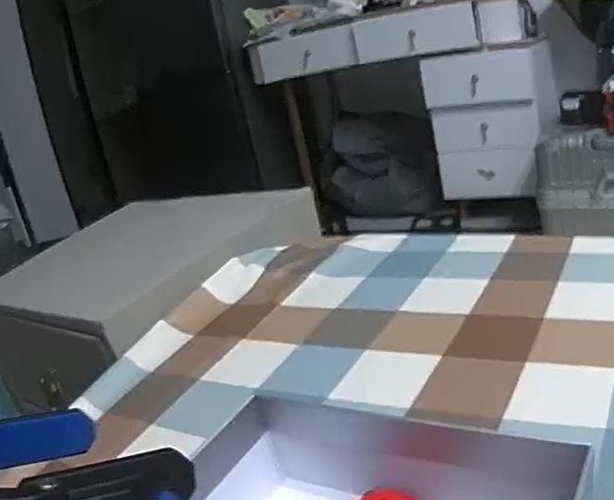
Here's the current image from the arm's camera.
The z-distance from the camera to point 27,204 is 3105 millimetres.
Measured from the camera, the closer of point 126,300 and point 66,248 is point 126,300.
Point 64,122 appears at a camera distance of 2715 millimetres.
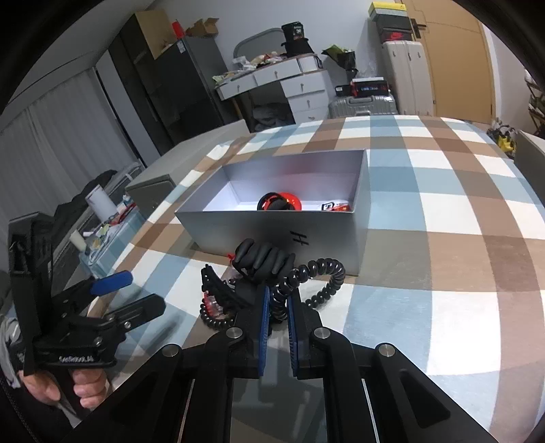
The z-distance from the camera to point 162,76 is 1483 millimetres.
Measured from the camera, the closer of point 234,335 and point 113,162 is point 234,335.
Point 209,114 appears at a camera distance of 1737 millimetres.
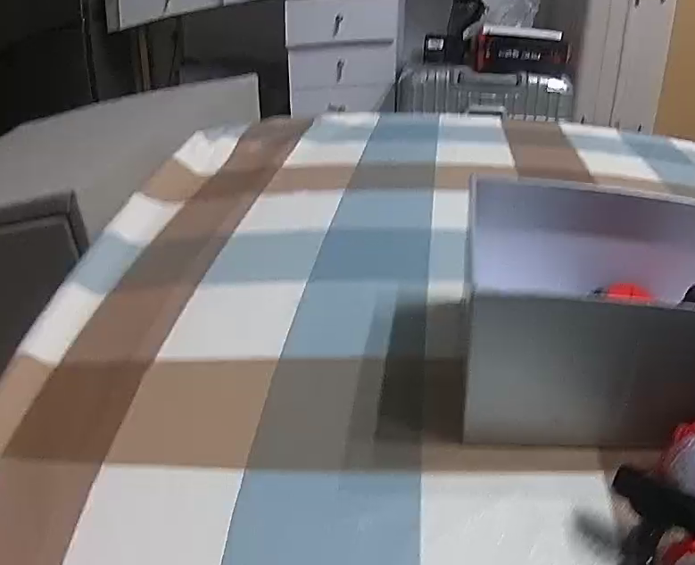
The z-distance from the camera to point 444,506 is 163 millimetres.
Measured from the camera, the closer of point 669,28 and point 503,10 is point 669,28.
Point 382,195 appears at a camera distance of 384 millimetres.
